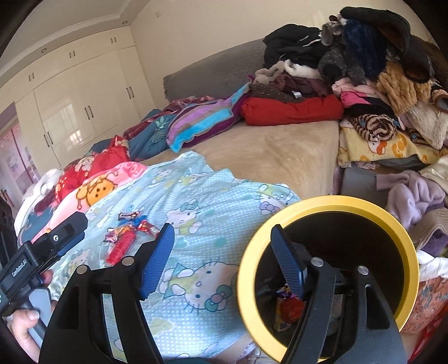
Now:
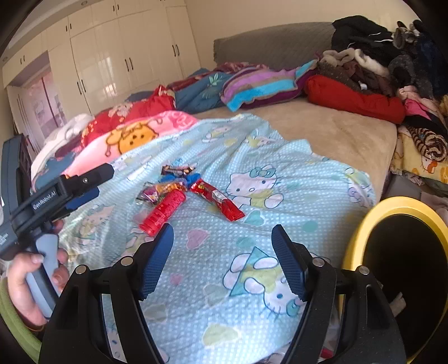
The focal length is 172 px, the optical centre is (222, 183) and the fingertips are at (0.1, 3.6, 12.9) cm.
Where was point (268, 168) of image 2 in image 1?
[193, 201]
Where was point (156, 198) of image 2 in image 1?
[115, 239]
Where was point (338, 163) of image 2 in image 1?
[250, 184]
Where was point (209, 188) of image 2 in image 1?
[149, 226]
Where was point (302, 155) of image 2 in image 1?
[221, 184]
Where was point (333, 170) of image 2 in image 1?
[244, 191]
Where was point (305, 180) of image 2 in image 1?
[219, 206]
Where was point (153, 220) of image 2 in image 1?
[114, 254]
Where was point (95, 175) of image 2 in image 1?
[66, 231]
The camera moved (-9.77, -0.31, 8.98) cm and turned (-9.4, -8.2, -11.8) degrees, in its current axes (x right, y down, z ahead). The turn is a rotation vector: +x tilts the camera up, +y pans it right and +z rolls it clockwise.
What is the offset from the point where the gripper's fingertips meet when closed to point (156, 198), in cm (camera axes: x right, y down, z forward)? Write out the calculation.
In image 1: (115, 239)
Lens distortion: too large to triangulate
Depth by eye ≈ 28.7 cm
Right of the camera ≈ -11.7 cm
Down from the camera ≈ 2.5 cm
From the fingertips = (right, down, depth) - fingertips = (-11.7, 2.5, 28.7) - (0.1, 3.6, 12.9) = (-11.8, -1.1, 15.8) cm
Between the fingers? no
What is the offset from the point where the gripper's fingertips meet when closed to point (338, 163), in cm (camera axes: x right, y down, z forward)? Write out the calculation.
In image 1: (250, 184)
Lens distortion: too large to triangulate
Depth by eye ≈ 26.4 cm
Right of the camera ≈ 21.4 cm
Down from the camera ≈ -3.7 cm
From the fingertips = (right, down, depth) - fingertips = (21.4, -3.7, 26.4) - (0.1, 3.6, 12.9) = (21.3, -7.3, 13.5) cm
Between the fingers? no
